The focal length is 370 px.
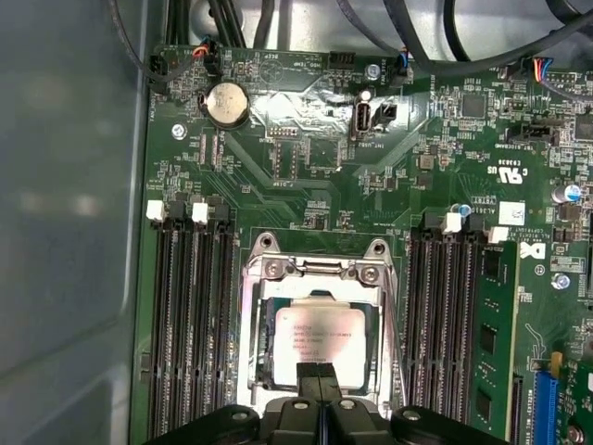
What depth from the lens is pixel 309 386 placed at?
0.131 metres

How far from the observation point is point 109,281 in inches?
6.29

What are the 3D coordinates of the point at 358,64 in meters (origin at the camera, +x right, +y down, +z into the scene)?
(0.032, -0.081, 0.183)

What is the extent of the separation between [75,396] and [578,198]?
0.237 metres

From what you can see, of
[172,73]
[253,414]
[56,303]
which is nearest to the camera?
[253,414]

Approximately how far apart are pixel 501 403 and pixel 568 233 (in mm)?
91

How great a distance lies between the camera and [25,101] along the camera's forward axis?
10.6 centimetres

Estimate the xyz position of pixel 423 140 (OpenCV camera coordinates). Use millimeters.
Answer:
(65, -43, 183)

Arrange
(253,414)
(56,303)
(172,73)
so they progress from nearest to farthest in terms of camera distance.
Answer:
1. (253,414)
2. (56,303)
3. (172,73)

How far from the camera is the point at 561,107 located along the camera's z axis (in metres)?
0.184

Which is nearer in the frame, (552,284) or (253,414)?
(253,414)

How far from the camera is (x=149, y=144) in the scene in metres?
0.182

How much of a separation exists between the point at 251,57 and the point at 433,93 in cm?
9.3

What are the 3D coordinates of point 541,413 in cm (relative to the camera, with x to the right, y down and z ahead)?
(12.1, 9.2, 17.8)

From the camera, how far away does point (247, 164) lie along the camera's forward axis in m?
0.183

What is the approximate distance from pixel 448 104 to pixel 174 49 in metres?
0.140

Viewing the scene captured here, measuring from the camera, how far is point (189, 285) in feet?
0.589

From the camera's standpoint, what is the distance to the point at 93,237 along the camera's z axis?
0.145 m

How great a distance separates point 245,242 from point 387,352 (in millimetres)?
89

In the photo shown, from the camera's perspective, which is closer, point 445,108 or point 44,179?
point 44,179

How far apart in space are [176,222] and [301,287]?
6.6cm

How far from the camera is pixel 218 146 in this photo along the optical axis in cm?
18.3

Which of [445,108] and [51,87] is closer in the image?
[51,87]
